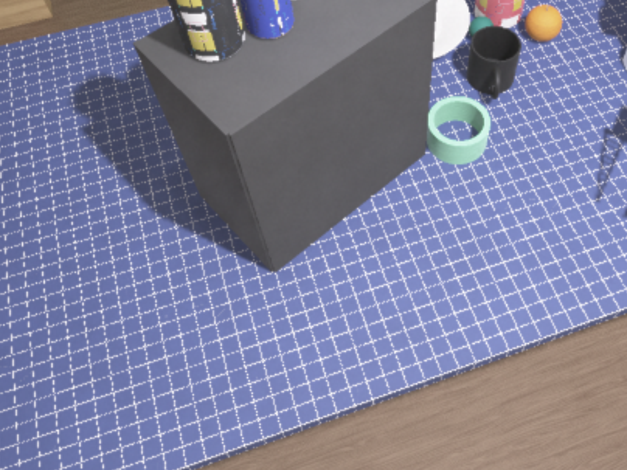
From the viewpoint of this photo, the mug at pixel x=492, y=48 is one hundred nine centimetres away.
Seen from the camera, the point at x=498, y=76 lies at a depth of one hundred one centimetres.
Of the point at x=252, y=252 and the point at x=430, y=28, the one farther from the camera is the point at x=252, y=252.
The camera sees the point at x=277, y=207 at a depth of eighty-four centimetres.
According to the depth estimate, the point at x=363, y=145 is eighty-eight centimetres from the camera.
